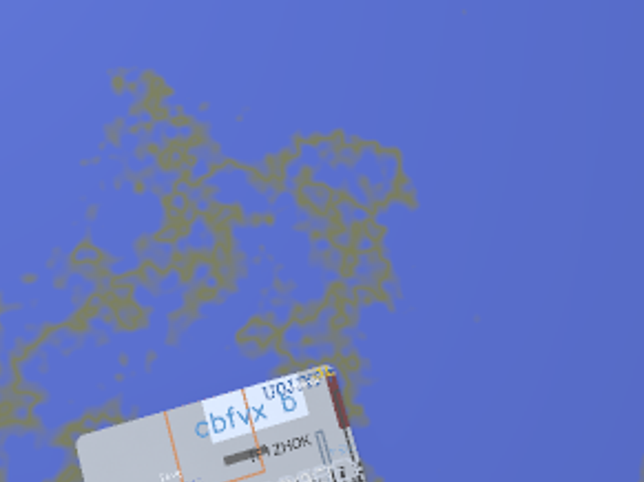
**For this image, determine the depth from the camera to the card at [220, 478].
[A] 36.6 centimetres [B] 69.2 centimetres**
[A] 36.6 centimetres

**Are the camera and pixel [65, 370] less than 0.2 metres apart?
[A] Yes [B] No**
[B] No

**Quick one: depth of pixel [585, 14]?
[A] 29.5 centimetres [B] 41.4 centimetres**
[B] 41.4 centimetres

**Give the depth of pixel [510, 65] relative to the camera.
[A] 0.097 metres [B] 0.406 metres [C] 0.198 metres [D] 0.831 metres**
[B] 0.406 metres

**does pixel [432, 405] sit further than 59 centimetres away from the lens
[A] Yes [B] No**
[B] No

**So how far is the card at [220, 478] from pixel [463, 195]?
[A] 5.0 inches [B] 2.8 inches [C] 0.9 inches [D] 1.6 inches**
[A] 5.0 inches

